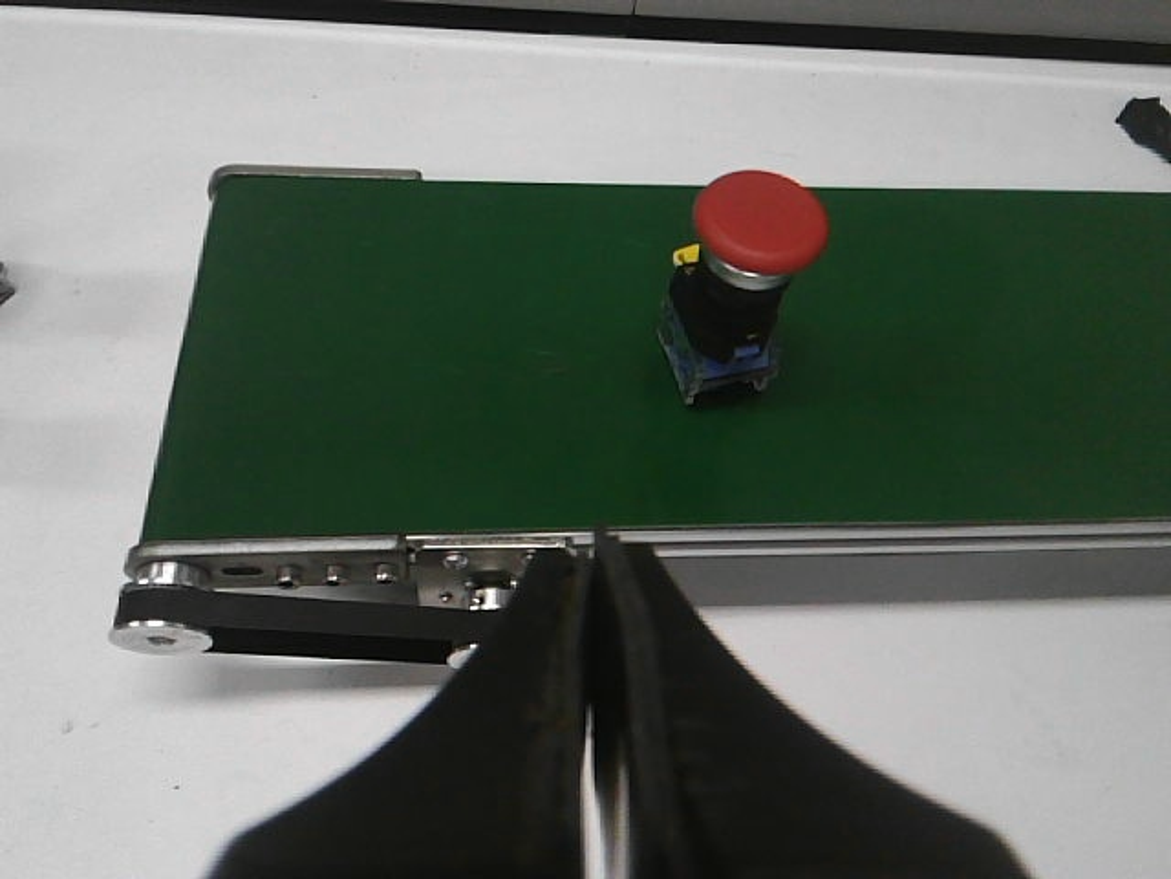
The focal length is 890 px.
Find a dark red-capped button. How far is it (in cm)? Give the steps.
Pixel: (758, 218)
Edges: (694, 222), (827, 222)
Span in the image = 827 - 694 = 133 px
True span ~ 3.7 cm
Distance from the camera = focal length * true span / span in the image = 890 * 3.7 / 133 = 24.8 cm
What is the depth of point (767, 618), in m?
0.345
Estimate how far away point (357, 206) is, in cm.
34.5
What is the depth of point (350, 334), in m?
0.315
